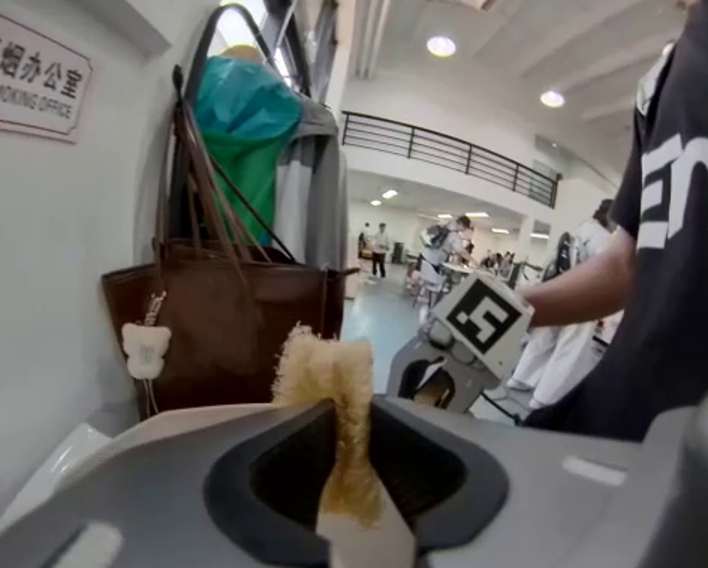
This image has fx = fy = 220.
**Of the two, the surface at (485,385) and the surface at (527,162), which one is farther back? Tell me briefly.**
The surface at (527,162) is deeper.

**Distance of the surface at (407,165) from the lens in cm? Tell me briefly.**
420.1 centimeters from the camera.

**I'd like the distance from the camera to the sponge at (333,396). (in cm) Tell me briefly.**
10.9 centimeters.

**The surface at (279,309): less than 60 centimeters from camera?**
yes

**Which is closer to where the photo was taken from, the surface at (334,249) or the surface at (494,164)? Tell me briefly.**
The surface at (334,249) is closest.

**the surface at (195,143) further than 10 centimeters from cam**
yes

